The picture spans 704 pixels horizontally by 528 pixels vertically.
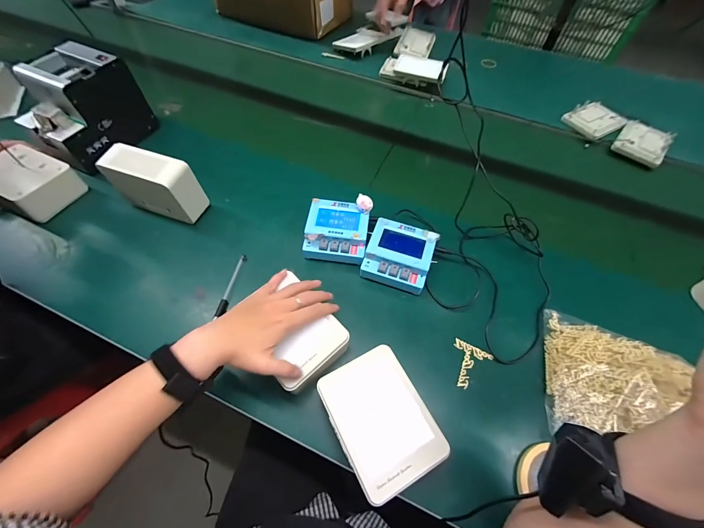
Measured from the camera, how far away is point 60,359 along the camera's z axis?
0.61m

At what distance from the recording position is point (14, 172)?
52.4 cm

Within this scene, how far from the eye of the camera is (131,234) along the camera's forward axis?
0.56m

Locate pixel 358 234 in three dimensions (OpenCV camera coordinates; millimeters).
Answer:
(10, -47, 486)

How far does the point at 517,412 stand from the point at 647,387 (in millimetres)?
149

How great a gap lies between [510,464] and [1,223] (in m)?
0.89

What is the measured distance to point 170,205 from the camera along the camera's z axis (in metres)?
0.50

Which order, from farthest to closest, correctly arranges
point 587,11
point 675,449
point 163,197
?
point 587,11 → point 163,197 → point 675,449

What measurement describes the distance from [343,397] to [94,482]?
0.23 meters

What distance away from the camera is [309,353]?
0.38m

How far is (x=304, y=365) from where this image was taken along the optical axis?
37.1cm

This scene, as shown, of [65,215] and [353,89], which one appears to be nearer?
[65,215]

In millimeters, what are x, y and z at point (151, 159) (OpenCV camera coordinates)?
(-311, -162, 469)

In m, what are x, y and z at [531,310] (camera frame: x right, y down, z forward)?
(0.281, 0.073, 0.472)

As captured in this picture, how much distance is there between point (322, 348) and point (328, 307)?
0.05m

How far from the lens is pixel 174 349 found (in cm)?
31.6

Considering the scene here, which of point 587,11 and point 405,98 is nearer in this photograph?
point 405,98

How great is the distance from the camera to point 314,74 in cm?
88.9

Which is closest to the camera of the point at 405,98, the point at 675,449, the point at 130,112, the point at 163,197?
the point at 675,449

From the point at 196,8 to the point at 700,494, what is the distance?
5.176 feet

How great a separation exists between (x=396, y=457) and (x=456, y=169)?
53.2 cm

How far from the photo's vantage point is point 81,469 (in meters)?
0.26

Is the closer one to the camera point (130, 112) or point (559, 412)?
point (559, 412)
